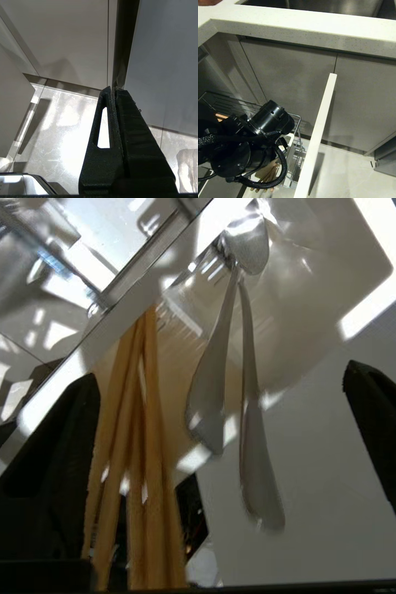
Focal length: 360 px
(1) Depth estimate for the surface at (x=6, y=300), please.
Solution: Approximately 685 millimetres.
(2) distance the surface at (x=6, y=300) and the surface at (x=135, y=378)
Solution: Approximately 632 millimetres.
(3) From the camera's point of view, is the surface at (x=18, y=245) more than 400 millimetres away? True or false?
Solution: True.
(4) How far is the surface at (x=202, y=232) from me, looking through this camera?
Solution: Approximately 127 millimetres.
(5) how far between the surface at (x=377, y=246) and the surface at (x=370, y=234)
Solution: Approximately 5 millimetres.
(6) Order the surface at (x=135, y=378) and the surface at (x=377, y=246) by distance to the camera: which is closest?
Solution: The surface at (x=377, y=246).
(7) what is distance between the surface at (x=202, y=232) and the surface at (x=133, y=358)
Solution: Approximately 79 millimetres.
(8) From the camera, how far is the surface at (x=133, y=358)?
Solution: Approximately 187 millimetres.
